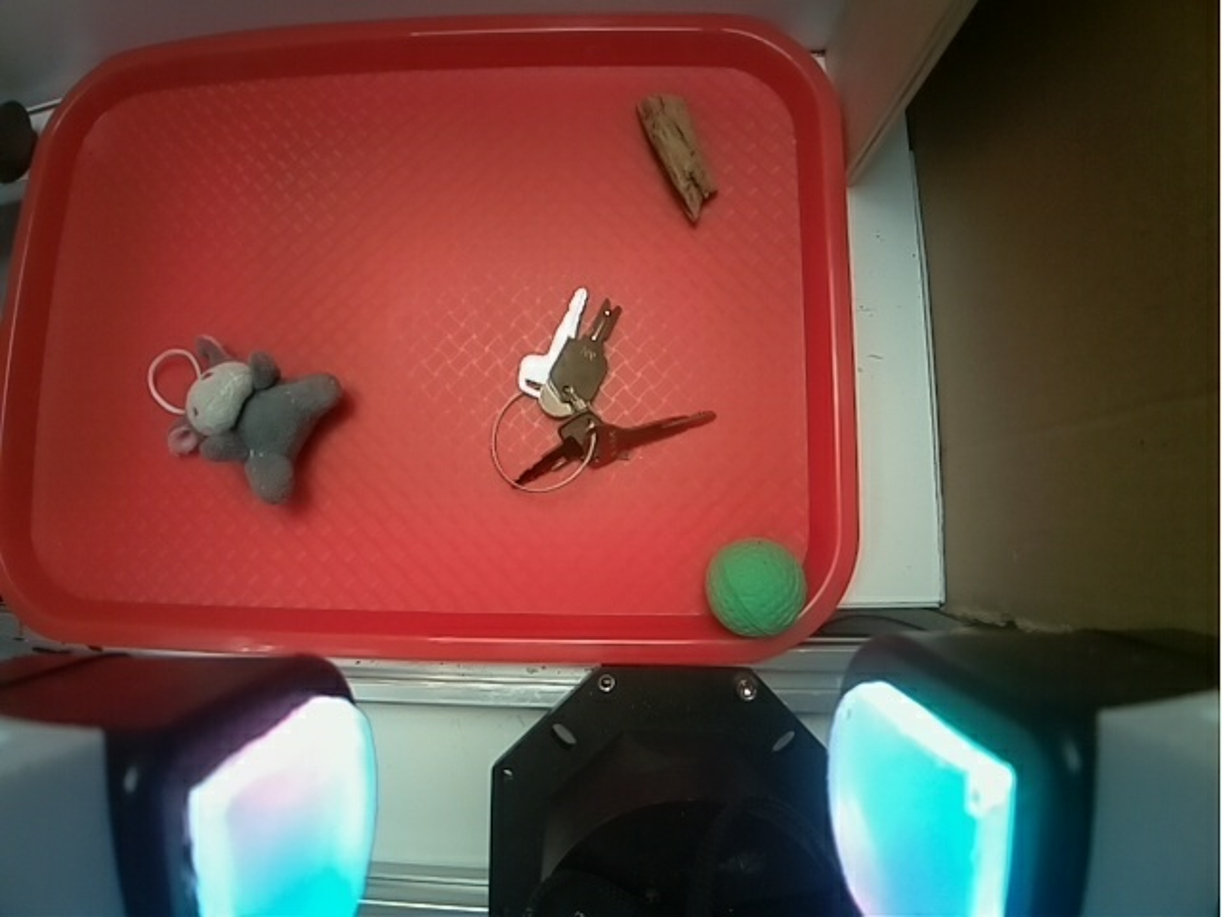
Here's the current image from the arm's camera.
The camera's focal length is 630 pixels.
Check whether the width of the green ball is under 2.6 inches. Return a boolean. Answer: true
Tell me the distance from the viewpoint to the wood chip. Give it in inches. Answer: approx. 12.0 inches
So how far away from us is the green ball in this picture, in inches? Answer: approx. 10.3 inches
